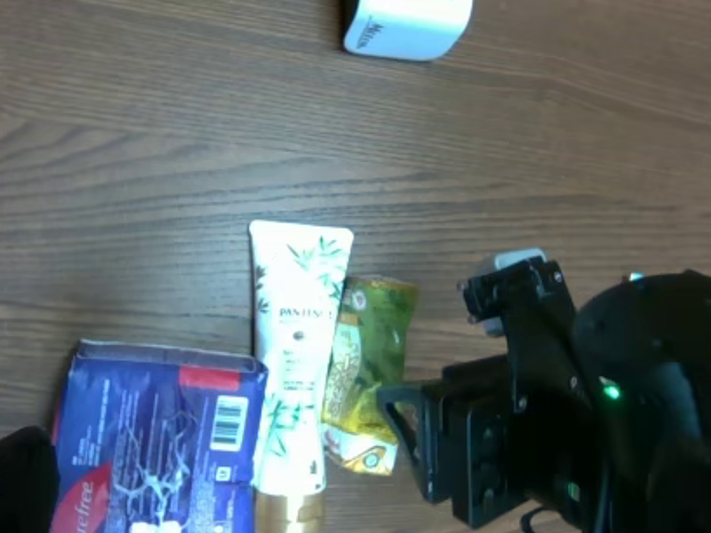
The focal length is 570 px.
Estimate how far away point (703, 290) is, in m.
0.200
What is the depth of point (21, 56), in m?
0.381
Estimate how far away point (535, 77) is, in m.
0.508
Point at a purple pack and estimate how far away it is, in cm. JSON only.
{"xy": [157, 417], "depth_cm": 33.4}
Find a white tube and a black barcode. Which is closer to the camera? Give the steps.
White tube: at (300, 251), depth ≈ 41.2 cm
Black barcode: at (230, 411), depth ≈ 35.0 cm
Comparison: 35.0 < 41.2
Closer to the camera: black barcode
